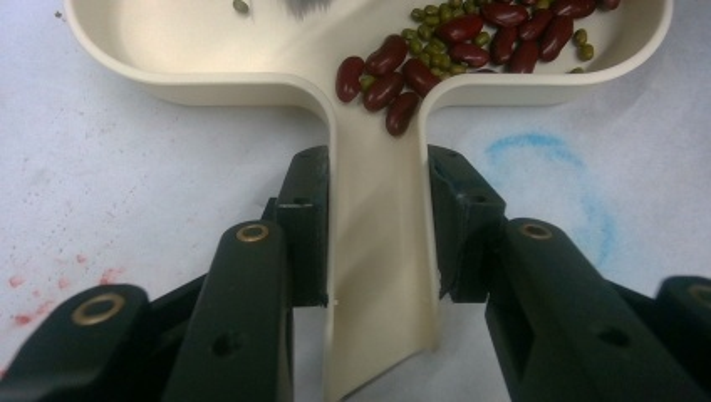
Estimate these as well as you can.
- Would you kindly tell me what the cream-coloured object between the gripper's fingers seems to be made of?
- It seems to be made of smooth, moulded plastic.
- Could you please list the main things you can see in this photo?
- Cream scoop-like tray, red beans, small green beans, dark gripper fingers, pale surface with coloured marks
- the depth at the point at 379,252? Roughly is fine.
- Looks like 10 cm.
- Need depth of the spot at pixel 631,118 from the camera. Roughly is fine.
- Somewhere near 12 cm.
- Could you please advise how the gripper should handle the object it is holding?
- Please keep it level and move it slowly so that its loose contents don't spill out.
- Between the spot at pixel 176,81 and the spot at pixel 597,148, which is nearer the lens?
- The spot at pixel 176,81 is closest.
